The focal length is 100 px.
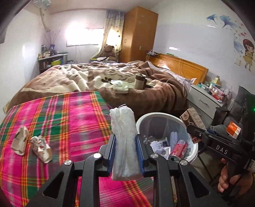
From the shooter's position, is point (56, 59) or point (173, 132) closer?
point (173, 132)

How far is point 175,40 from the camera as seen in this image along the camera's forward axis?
129.7 centimetres

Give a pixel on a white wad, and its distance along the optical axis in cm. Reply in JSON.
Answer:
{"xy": [124, 143], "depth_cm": 11.0}

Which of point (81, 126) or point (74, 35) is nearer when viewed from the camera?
point (81, 126)

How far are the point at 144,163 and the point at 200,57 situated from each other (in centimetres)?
163.1

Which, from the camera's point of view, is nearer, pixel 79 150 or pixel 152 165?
pixel 152 165

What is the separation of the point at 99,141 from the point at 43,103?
342mm

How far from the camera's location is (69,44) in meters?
1.78

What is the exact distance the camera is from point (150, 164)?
73 millimetres

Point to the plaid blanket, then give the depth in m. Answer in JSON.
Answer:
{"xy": [67, 120], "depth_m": 0.285}

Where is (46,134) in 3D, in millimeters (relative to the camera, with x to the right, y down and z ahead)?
(-246, 69, 222)

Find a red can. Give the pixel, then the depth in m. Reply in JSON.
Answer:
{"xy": [177, 149], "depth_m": 0.274}

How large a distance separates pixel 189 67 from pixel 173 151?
4.470 feet

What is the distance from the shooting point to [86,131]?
0.27m

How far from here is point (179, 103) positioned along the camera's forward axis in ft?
2.87

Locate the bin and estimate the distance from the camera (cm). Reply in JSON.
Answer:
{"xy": [195, 146], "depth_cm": 26.3}

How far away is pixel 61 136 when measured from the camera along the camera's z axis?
0.23m

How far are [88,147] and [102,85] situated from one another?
0.57 metres

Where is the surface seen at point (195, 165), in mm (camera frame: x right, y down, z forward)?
(672, 518, 677)

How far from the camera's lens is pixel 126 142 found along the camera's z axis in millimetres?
111

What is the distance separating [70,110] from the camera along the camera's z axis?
1.096 ft
